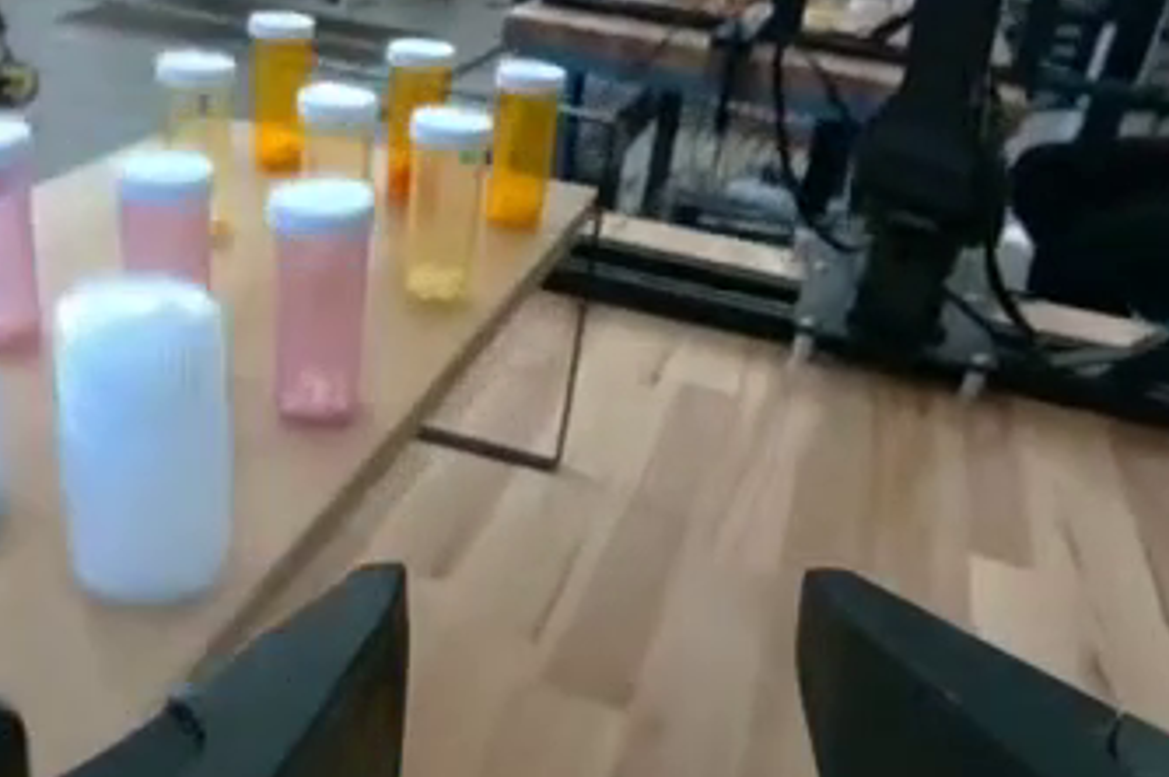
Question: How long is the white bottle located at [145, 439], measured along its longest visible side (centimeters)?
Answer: 6.5

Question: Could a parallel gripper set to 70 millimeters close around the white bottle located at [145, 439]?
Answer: yes

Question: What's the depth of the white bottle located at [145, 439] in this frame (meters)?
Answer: 0.213

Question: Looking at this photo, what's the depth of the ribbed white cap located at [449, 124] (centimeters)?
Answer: 35.5

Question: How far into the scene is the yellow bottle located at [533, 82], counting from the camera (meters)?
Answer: 0.426

